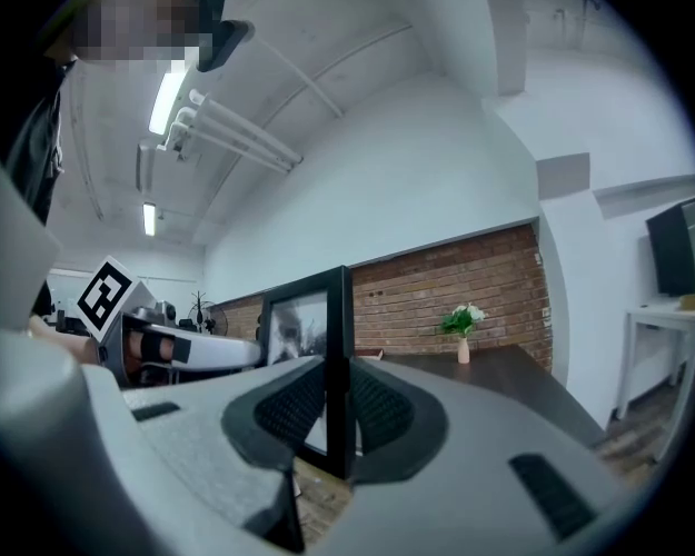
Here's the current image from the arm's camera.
Checking: how far is the surface at 305,266 from my camera right now in feet? A rough figure will do. Leave out the unit.
5
Which is more close to camera, the surface at 293,316 or the surface at 306,214?
surface at 293,316
How far does the camera sit from the surface at 245,226 in feet? A rough figure will do. Leave out the unit.
8
What's nearer the camera in this picture, the surface at 399,315 or the surface at 464,325?
surface at 464,325
Depth of the surface at 270,187 from the viewer in feet? A rough figure will do. Leave out the unit.
7
The surface at 245,226 is how far from the surface at 305,266 in feet? A rough figure will do. Leave out the unit.
5
